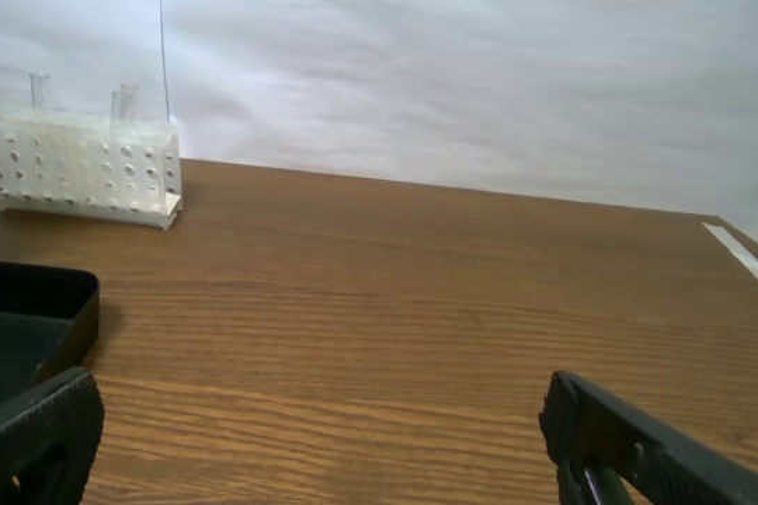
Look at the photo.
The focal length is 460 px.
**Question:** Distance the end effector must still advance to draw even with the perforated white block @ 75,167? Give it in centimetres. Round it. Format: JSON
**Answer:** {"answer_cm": 36}

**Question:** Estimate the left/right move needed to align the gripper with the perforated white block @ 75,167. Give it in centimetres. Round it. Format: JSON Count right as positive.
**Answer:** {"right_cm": -25}

